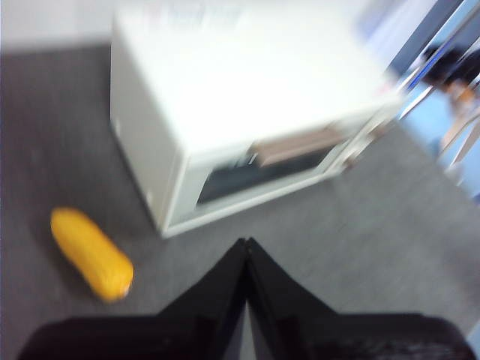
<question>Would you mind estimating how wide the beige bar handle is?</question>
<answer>~2.5 centimetres</answer>
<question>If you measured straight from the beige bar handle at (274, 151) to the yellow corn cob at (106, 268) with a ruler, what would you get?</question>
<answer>~23.9 centimetres</answer>
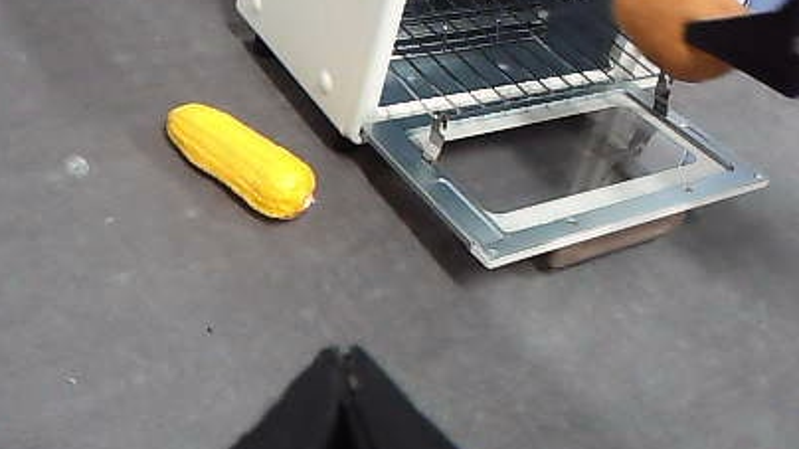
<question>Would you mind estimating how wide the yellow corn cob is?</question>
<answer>~4.0 centimetres</answer>
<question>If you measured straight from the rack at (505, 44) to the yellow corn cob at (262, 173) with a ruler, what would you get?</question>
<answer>~33.7 centimetres</answer>
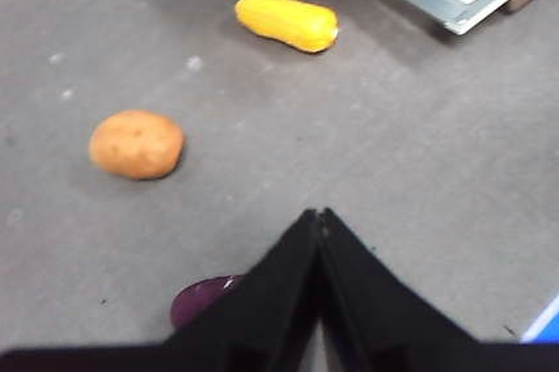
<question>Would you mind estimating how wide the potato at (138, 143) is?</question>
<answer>~8.3 centimetres</answer>
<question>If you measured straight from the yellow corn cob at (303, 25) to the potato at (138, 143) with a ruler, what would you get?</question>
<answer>~19.9 centimetres</answer>
